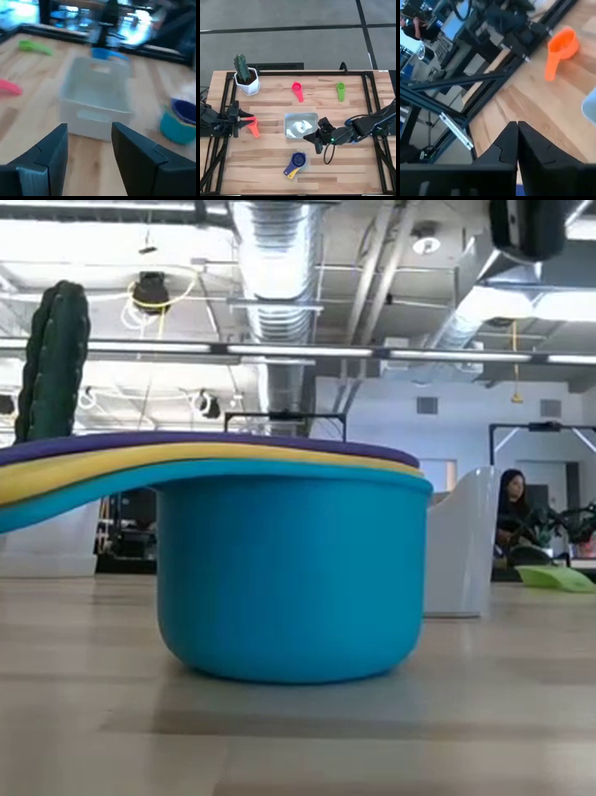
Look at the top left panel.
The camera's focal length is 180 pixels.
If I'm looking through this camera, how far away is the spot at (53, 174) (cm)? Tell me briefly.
Roughly 6.2 cm.
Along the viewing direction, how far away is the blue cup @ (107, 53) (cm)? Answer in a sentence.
It's about 75.0 cm away.
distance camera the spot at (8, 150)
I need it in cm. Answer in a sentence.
That's 27.8 cm.
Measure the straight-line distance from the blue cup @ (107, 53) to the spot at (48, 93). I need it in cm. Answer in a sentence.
I get 39.4 cm.
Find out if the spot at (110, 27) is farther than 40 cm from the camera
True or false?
True.
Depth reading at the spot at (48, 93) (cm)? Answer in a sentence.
That's 43.7 cm.
